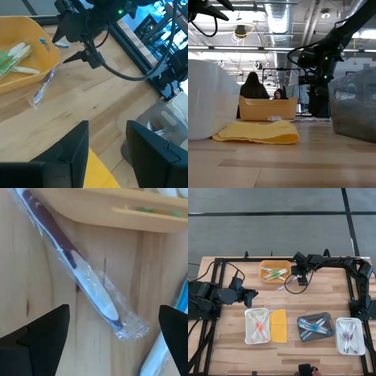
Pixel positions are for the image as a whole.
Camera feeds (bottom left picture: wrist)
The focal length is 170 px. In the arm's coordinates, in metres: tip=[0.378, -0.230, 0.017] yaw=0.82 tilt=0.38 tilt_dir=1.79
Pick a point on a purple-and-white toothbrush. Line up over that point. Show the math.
Purple-and-white toothbrush: pixel (72, 261)
Spot straight below the gripper: (106, 306)
Error right in the image: about -0.026 m
Error up in the image: about 0.033 m
Image right, in the arm's axes = (cos(yaw), sin(yaw)) = (cos(0.82), sin(0.82)) = (0.682, 0.731)
Image up, in the arm's axes = (-sin(yaw), cos(yaw)) = (-0.731, 0.682)
Move = error right * image right + error up * image up = -0.026 * (0.682, 0.731) + 0.033 * (-0.731, 0.682) = (-0.042, 0.004) m
Target = tip + move = (0.378, -0.230) + (-0.042, 0.004) = (0.336, -0.226) m
Distance to move = sqrt((-0.042)^2 + 0.004^2) = 0.042 m
Lined up already (within 0.02 m)? 0.042 >= 0.02, so no
